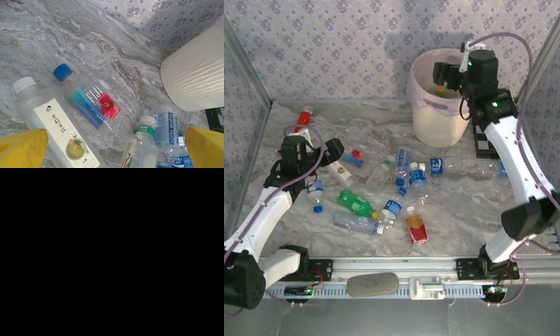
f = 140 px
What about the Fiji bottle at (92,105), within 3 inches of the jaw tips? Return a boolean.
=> false
